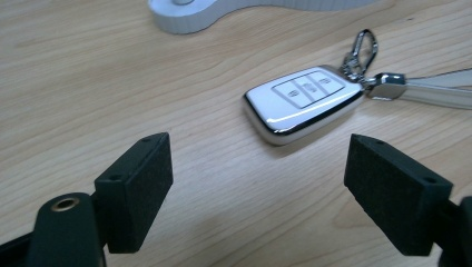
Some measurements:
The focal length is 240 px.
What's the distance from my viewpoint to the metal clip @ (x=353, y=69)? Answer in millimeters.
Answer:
159 millimeters.
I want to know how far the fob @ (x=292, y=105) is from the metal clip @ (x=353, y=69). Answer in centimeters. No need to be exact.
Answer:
6 centimeters.
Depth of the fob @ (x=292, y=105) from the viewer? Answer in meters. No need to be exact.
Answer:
0.14 meters.
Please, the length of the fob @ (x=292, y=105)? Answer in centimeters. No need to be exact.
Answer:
6 centimeters.
